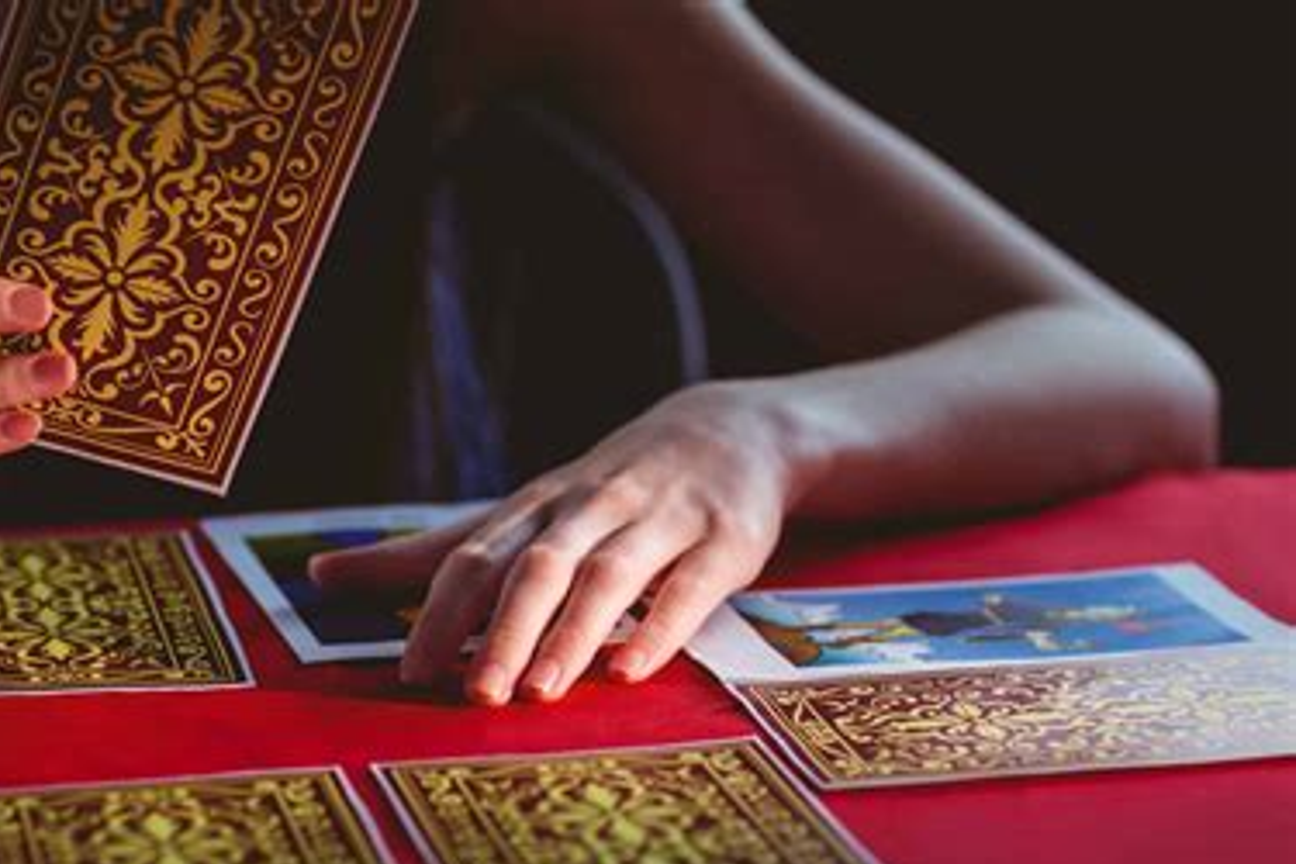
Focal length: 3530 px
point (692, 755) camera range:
61 cm
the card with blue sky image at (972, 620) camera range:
68 cm
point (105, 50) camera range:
63 cm
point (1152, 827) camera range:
60 cm
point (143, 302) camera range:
65 cm
